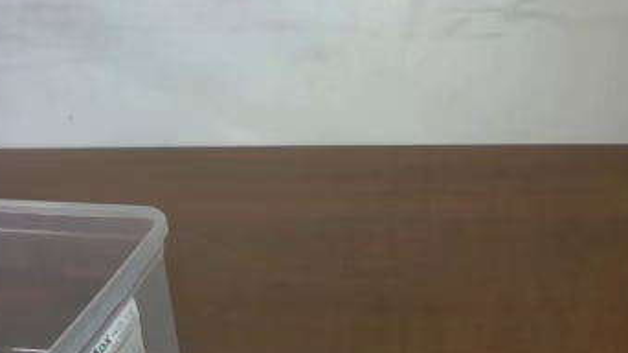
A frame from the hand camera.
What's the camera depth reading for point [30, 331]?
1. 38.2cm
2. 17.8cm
1. 38.2cm
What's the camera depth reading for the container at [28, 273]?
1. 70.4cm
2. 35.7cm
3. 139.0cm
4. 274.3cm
2. 35.7cm
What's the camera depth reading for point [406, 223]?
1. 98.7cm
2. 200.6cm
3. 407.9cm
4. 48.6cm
4. 48.6cm
